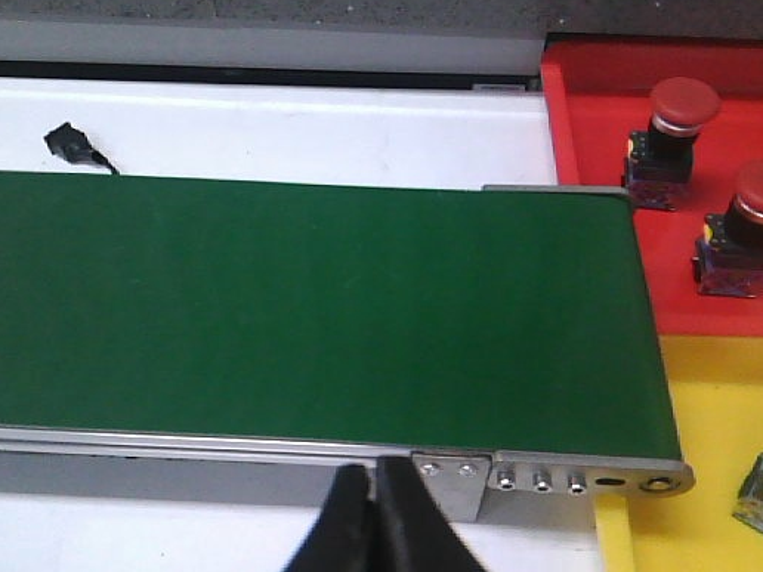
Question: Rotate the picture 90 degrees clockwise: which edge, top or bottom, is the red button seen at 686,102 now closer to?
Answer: bottom

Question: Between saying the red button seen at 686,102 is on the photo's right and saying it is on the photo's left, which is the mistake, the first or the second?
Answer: the second

